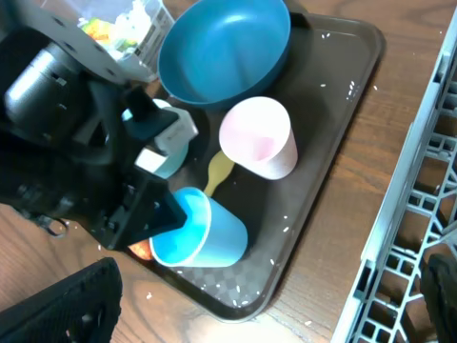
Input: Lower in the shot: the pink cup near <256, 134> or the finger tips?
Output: The finger tips.
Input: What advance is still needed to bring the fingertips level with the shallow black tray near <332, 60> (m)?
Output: Roughly 0.369 metres.
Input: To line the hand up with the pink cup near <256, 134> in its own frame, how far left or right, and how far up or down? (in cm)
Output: Left by 1.2 centimetres, down by 4.0 centimetres.
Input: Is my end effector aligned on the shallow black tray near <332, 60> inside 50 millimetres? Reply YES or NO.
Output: NO.
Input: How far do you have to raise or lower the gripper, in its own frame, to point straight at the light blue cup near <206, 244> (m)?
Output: Down by 0.101 metres.
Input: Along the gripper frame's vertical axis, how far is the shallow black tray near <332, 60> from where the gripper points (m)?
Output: Up by 0.033 metres.
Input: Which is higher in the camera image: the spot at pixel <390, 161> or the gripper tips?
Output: The spot at pixel <390, 161>.
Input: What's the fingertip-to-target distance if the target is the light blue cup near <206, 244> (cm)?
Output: Roughly 18.6 centimetres.
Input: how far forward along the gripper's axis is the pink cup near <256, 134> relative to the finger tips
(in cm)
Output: Roughly 26.9 centimetres.
